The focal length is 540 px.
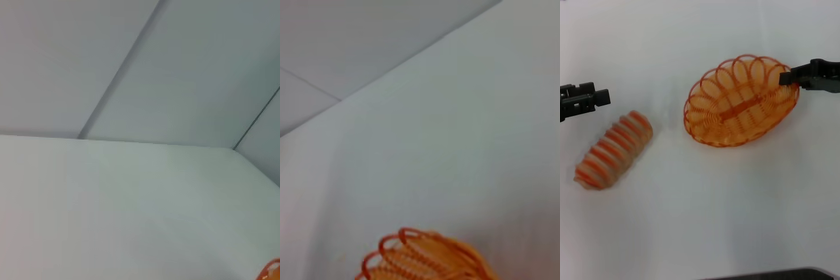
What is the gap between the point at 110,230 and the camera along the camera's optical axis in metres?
0.485

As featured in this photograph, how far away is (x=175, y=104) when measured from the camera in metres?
0.711

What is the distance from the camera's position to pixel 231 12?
2.168 feet

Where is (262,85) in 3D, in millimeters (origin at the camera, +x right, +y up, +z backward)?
(195, 88, -857)

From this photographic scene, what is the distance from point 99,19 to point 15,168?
0.158 meters

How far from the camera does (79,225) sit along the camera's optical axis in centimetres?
46.4

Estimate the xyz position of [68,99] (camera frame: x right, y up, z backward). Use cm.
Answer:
(-7.2, 4.1, -56.0)

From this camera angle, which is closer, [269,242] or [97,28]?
[97,28]

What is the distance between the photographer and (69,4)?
1.577ft

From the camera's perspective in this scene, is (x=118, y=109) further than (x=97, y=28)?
Yes

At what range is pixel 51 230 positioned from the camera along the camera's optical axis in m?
0.438

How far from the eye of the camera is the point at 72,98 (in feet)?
1.846

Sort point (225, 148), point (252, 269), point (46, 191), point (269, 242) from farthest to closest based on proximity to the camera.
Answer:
point (225, 148), point (269, 242), point (252, 269), point (46, 191)

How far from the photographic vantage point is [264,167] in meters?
0.934

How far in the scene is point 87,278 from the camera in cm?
40.9

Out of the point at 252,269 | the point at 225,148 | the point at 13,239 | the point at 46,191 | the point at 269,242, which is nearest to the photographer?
the point at 13,239

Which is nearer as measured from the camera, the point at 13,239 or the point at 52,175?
the point at 13,239

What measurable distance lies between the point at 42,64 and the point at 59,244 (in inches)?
6.70

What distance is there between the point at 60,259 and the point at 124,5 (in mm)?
251

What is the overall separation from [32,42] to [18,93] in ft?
0.174

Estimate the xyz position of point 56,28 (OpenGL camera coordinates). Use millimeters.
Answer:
(-72, 98, -490)

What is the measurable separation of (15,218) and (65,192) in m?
0.079

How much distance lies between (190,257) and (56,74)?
216mm
